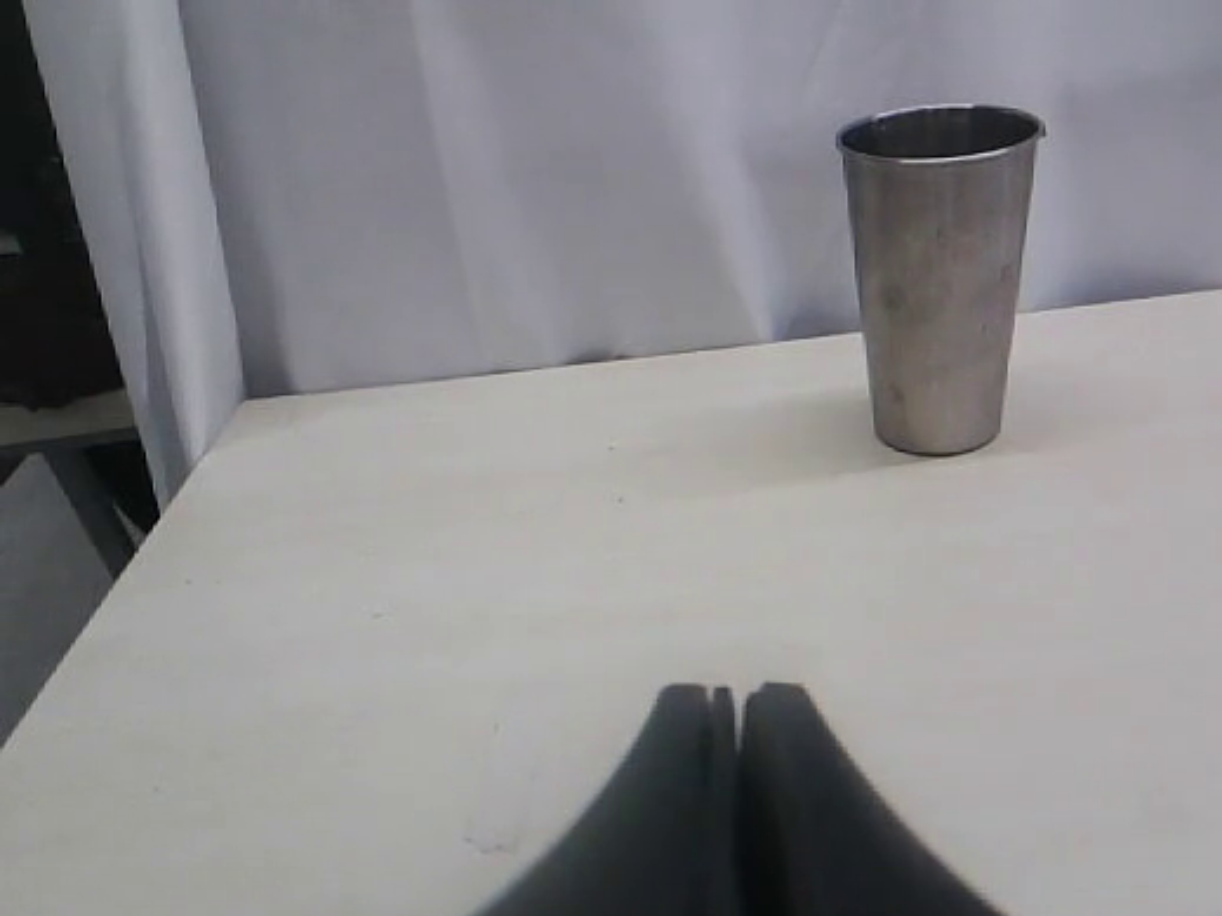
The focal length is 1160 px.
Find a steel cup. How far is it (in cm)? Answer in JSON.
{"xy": [940, 281], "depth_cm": 49.6}
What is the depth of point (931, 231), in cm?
48.4
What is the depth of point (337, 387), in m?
0.691
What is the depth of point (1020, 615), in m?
0.439
